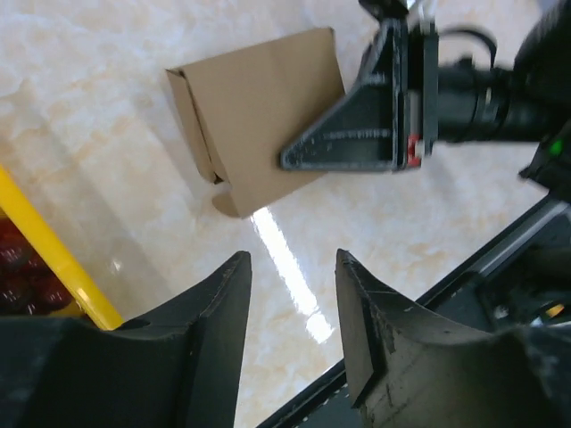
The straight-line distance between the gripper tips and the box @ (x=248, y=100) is 14 cm.
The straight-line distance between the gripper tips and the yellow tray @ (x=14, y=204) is 15 cm.
